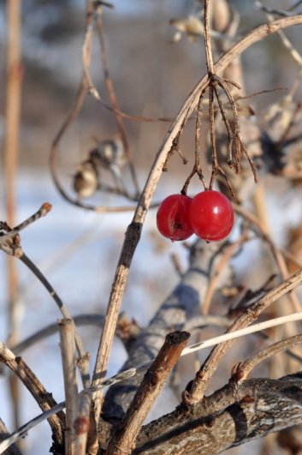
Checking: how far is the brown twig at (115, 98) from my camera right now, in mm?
It's about 265mm away.
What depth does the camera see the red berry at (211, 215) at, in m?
About 0.180m.
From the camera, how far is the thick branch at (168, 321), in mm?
240mm or so.
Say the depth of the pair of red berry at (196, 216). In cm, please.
The camera is 18.2cm from the pair of red berry at (196, 216).
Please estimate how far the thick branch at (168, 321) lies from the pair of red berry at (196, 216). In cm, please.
Somewhere around 6.4cm.
